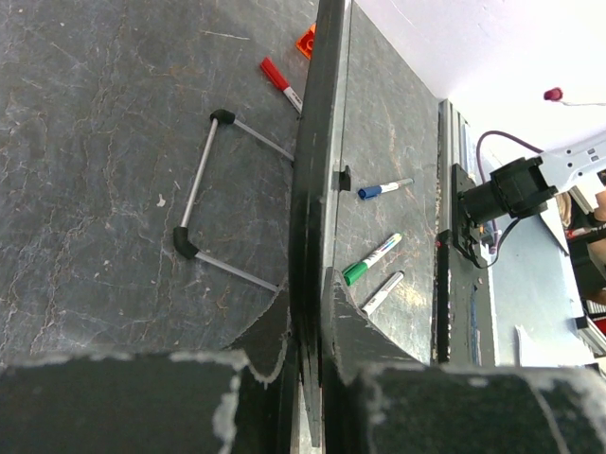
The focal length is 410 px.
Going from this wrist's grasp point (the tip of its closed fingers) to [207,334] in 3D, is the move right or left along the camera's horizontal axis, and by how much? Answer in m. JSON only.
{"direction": "left", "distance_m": 0.072}

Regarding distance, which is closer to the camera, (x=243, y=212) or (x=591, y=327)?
(x=243, y=212)

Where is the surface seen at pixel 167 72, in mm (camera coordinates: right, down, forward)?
(-120, -137, 367)

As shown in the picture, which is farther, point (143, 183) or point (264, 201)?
point (264, 201)

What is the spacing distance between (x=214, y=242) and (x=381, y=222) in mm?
249

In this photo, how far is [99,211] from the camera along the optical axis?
28.0cm

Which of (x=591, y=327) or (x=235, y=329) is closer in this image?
(x=235, y=329)

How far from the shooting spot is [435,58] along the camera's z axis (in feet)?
2.678

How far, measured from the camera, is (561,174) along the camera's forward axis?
1.845 ft

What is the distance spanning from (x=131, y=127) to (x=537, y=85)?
81.7 cm

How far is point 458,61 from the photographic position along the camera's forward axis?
2.663 feet

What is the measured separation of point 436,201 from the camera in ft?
2.170

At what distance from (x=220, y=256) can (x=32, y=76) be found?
0.591 feet

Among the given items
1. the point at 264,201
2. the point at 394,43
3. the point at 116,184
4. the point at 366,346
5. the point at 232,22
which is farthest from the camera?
the point at 394,43

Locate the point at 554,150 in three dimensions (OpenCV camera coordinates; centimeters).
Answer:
(35.7, -10.8, 56.7)

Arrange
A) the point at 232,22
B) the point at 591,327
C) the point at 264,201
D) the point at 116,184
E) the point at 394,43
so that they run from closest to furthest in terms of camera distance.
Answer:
1. the point at 116,184
2. the point at 264,201
3. the point at 232,22
4. the point at 394,43
5. the point at 591,327

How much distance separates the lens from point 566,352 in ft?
2.618

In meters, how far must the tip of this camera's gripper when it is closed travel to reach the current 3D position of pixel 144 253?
0.181

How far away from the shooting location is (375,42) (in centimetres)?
73.3

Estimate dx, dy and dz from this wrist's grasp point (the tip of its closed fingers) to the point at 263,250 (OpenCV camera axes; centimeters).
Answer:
(-3.8, 0.2, 21.8)

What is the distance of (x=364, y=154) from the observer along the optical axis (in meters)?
0.550

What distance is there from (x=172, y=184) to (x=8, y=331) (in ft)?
0.487

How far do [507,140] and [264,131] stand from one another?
0.724 m

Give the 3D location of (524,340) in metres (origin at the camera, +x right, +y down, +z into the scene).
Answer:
(0.371, 0.192, 0.671)

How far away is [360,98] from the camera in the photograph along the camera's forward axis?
0.602 meters

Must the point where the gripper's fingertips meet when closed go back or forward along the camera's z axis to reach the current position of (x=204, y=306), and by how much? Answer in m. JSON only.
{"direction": "forward", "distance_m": 0.157}

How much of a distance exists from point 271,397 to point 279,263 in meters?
0.328
